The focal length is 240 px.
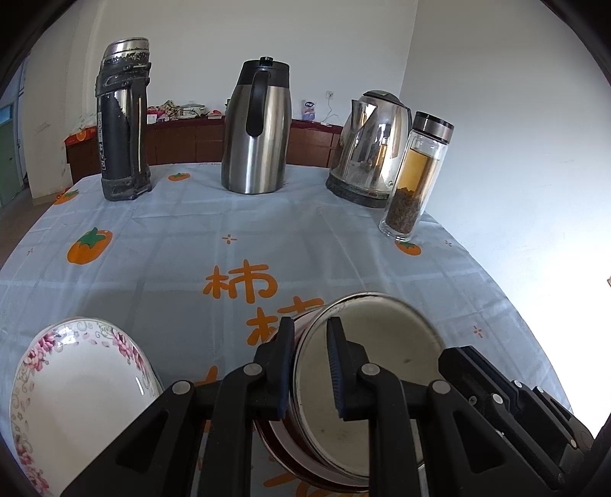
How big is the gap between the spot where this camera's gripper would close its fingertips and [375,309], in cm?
4.2

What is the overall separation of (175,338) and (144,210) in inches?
10.69

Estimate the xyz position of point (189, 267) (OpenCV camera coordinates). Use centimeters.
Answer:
(-13.7, 0.5, 24.9)

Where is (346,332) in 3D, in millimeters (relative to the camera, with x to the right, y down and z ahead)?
(24, 42, 138)

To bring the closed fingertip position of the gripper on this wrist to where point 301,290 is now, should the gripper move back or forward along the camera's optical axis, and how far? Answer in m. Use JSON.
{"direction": "forward", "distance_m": 0.123}

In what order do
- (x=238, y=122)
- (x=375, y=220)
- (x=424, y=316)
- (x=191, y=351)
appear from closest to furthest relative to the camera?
1. (x=424, y=316)
2. (x=191, y=351)
3. (x=238, y=122)
4. (x=375, y=220)

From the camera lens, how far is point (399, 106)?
36.9 cm

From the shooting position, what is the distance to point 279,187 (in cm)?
45.6

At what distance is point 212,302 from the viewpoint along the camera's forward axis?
21.9cm

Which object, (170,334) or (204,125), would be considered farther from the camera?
(204,125)

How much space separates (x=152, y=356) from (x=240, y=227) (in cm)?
21.9

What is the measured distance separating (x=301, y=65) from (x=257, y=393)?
2545 millimetres

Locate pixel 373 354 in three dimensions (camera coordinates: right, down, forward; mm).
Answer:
(42, 59, 139)

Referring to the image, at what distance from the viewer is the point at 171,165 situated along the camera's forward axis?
505 millimetres

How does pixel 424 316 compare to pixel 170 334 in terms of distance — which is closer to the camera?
pixel 424 316

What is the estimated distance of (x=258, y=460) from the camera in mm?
117

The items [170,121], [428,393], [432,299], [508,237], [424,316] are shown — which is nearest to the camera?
[428,393]

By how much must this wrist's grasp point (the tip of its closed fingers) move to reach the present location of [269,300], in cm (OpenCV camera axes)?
(-3.9, 0.3, 10.5)

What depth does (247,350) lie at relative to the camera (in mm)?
188

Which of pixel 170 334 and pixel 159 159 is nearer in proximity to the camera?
pixel 170 334

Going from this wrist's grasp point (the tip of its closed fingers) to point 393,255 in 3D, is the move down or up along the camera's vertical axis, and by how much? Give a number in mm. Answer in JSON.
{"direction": "up", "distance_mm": 47}

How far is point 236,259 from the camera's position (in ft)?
0.90

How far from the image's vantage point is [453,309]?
0.27 meters

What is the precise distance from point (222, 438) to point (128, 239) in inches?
13.01

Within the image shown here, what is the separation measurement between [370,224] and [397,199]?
69mm

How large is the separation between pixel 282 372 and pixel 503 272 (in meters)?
1.69

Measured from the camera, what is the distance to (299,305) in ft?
0.78
